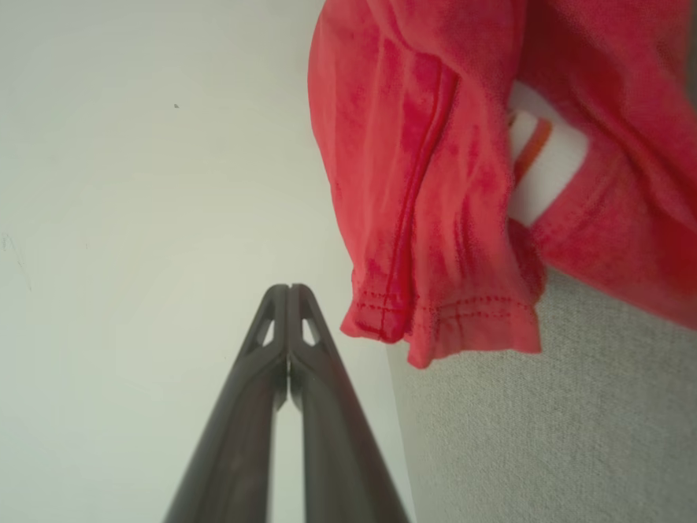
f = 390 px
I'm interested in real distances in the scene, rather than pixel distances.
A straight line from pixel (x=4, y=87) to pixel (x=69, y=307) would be 319 millimetres long.
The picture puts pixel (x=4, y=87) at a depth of 442 millimetres.
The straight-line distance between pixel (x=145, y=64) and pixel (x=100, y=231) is 240 millimetres.
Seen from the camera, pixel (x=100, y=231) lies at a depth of 518 millimetres.
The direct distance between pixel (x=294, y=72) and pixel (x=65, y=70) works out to 302 millimetres.
